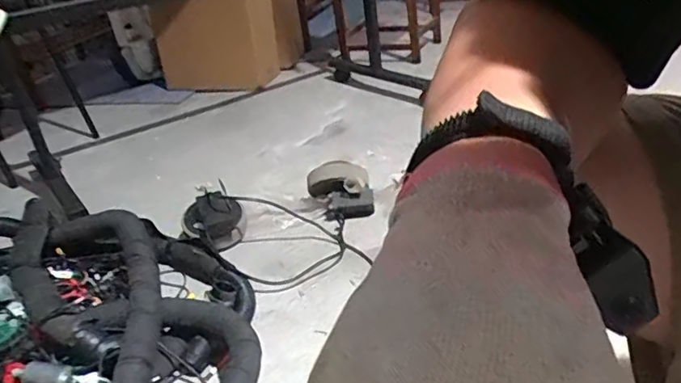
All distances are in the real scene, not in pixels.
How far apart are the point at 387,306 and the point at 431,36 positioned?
2.598m

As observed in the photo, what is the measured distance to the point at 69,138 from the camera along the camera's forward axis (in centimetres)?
187.8

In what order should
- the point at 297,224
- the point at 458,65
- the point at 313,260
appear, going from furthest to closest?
the point at 297,224 → the point at 313,260 → the point at 458,65

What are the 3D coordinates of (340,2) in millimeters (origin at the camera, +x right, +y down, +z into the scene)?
(2, -937, 2798)

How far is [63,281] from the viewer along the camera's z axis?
1023mm

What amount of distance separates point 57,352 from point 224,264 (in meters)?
0.360

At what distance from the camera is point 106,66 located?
6.900 feet

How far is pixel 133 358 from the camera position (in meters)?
0.789

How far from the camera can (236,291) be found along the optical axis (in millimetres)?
1049

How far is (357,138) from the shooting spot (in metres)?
1.775

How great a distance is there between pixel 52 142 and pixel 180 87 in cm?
57.9

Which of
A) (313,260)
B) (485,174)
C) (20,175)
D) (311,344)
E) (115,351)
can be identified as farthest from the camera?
(20,175)

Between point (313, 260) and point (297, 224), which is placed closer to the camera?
point (313, 260)

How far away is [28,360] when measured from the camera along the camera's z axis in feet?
2.864

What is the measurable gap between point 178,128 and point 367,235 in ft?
3.511

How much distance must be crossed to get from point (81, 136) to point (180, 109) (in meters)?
0.388

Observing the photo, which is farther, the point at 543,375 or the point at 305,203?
the point at 305,203

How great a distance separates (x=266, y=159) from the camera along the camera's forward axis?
5.529 feet

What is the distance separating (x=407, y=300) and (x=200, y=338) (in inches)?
33.00

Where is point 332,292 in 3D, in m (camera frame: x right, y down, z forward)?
(-0.017, 0.199, 1.108)

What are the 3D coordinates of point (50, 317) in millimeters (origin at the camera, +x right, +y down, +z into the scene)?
(-439, 191, 857)

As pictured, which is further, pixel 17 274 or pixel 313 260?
pixel 313 260

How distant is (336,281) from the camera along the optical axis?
3.728 feet
